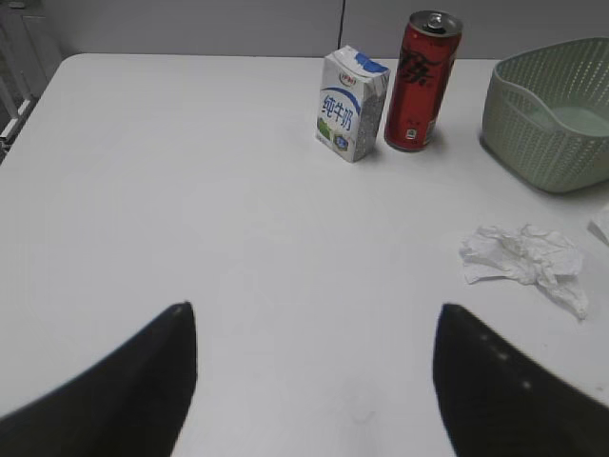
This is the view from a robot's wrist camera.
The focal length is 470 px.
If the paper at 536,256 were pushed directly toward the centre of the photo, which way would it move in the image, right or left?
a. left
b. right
a
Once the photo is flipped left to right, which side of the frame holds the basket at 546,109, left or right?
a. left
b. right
a
